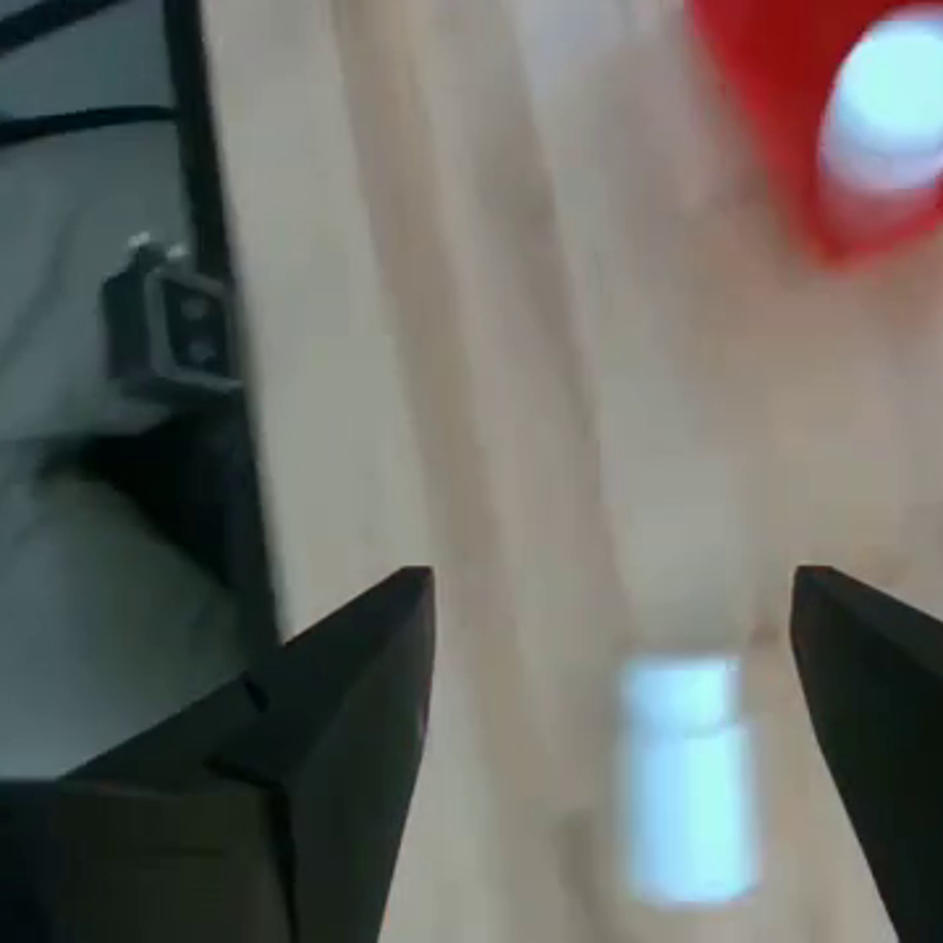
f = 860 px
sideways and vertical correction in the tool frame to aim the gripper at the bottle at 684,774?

Right by 3.0 cm, down by 12.6 cm.

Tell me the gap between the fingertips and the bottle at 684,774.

17.4 cm.

